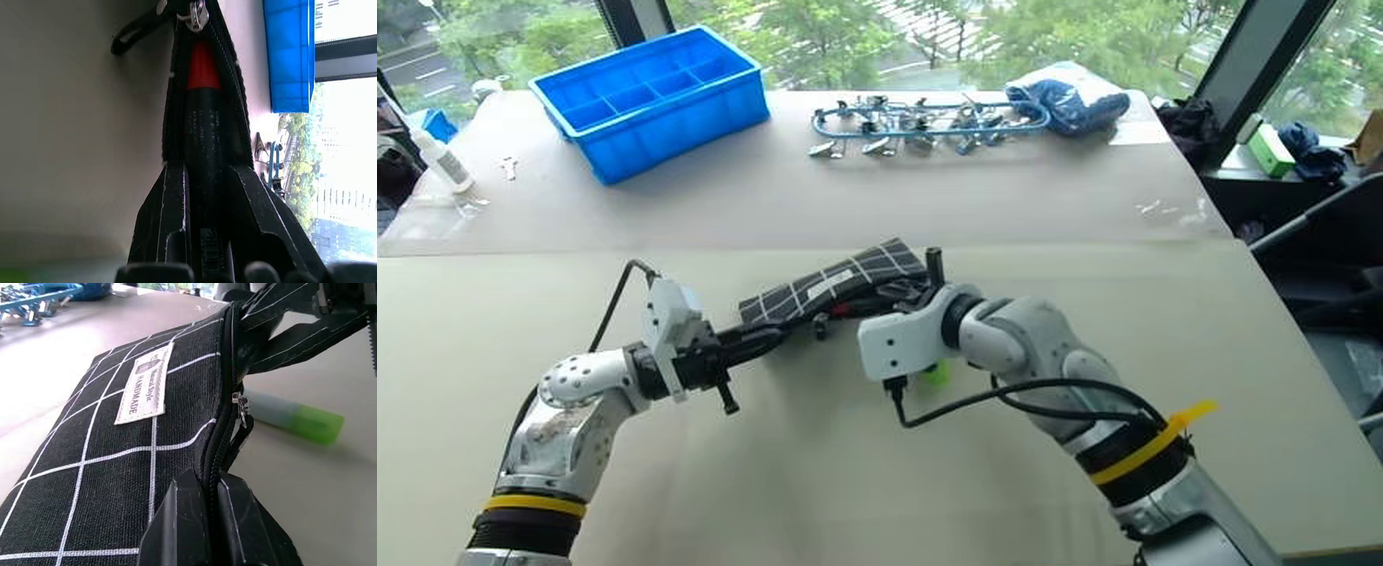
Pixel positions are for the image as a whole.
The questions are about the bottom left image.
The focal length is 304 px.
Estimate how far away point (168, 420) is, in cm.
13.3
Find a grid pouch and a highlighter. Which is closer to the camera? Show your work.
Grid pouch: pixel (89, 506), depth ≈ 12.2 cm
Highlighter: pixel (295, 420), depth ≈ 22.5 cm
Comparison: 12.2 < 22.5
Answer: grid pouch
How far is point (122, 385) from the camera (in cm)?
17.5
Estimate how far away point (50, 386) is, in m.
0.297
